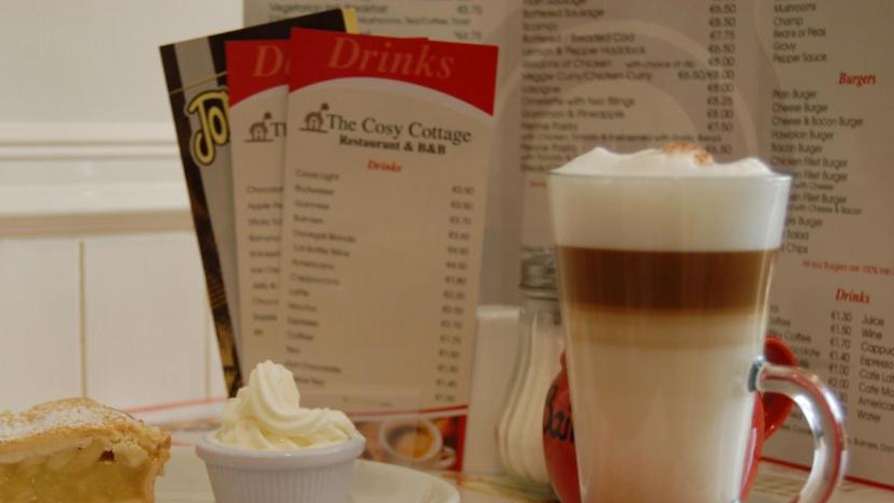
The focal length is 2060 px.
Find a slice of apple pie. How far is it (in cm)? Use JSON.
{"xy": [15, 474], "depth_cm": 80.6}
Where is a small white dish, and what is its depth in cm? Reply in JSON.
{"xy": [280, 487], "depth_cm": 81.3}
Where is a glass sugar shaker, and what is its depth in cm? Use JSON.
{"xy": [532, 374], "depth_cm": 92.9}
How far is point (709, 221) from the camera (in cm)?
67.0
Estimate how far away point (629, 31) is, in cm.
99.1
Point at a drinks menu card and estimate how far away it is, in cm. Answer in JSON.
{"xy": [385, 230], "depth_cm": 97.3}
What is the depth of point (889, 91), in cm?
90.9
